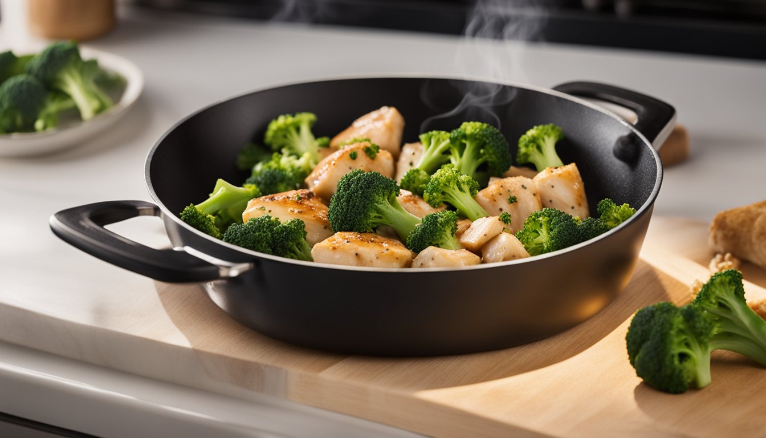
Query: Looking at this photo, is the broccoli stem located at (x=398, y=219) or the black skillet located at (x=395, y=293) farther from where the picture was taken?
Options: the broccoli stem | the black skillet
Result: the broccoli stem
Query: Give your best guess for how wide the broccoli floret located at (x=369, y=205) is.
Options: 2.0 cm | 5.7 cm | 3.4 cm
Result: 3.4 cm
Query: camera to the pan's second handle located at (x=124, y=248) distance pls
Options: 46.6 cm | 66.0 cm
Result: 66.0 cm
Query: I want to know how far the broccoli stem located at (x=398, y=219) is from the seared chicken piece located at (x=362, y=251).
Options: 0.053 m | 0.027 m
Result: 0.053 m
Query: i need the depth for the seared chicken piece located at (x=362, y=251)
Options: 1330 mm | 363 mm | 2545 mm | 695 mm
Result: 695 mm
